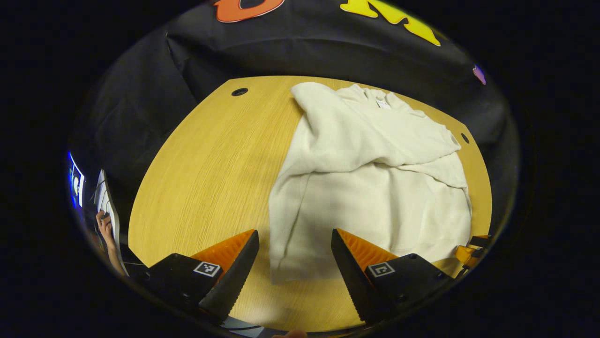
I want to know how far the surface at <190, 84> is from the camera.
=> 36.3 cm
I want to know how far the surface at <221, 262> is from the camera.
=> 6.8 cm
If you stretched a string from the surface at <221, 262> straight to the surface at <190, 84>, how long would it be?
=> 65.6 cm
